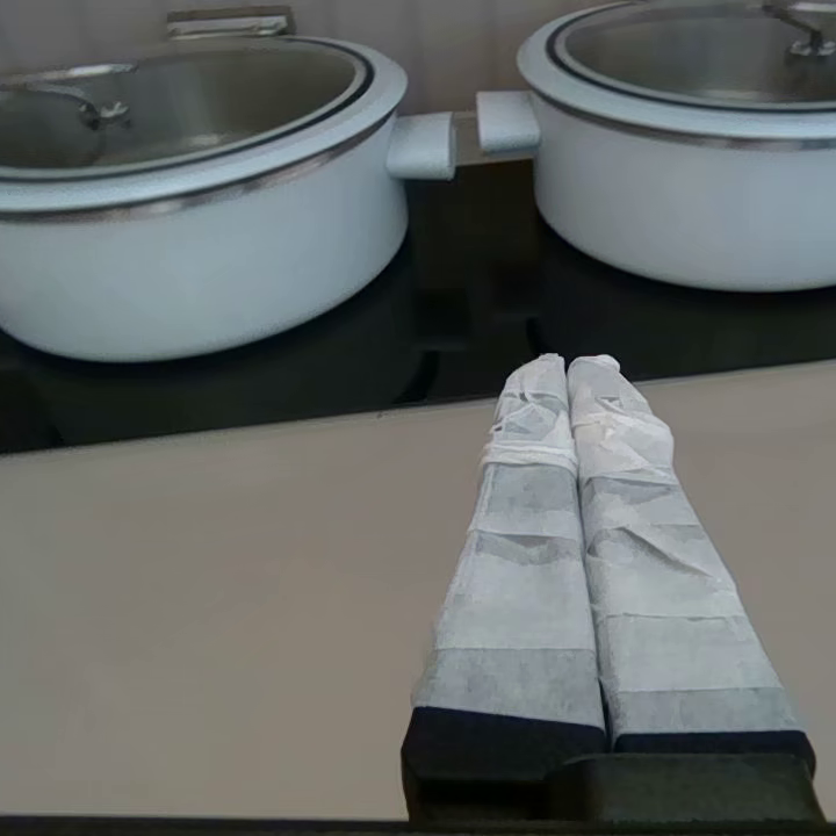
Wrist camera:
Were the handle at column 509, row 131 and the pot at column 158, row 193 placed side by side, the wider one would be the pot.
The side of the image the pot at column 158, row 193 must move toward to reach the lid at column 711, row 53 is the right.
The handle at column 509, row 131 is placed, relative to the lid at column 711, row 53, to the left in this shot.
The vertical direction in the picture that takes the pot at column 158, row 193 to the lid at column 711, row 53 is up.
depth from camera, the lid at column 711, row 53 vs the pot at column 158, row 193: farther
